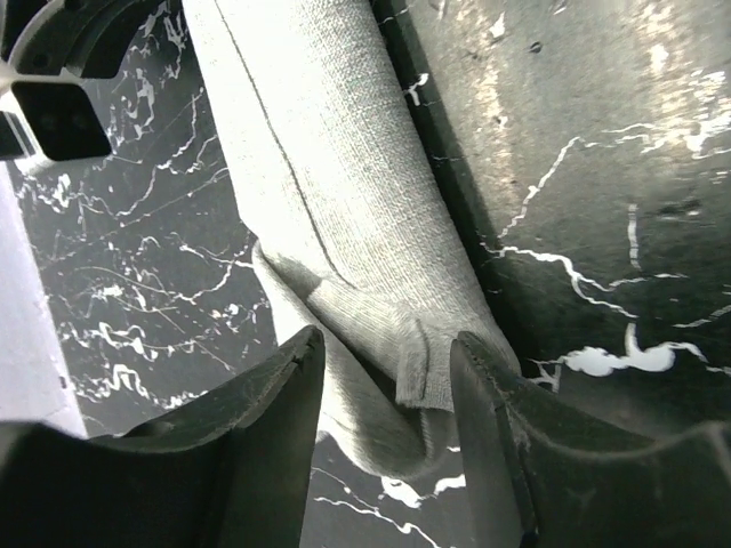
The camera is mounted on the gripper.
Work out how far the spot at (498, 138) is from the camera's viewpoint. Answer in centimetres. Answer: 14.2 cm, roughly.
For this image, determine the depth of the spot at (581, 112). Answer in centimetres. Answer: About 12.4 cm.
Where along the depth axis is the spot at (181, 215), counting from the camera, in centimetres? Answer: Around 29.5 cm.
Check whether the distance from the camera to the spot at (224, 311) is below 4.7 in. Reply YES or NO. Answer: NO.
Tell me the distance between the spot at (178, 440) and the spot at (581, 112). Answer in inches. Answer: About 4.6 in.
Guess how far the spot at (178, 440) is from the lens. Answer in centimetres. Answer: 6.8 cm from the camera.
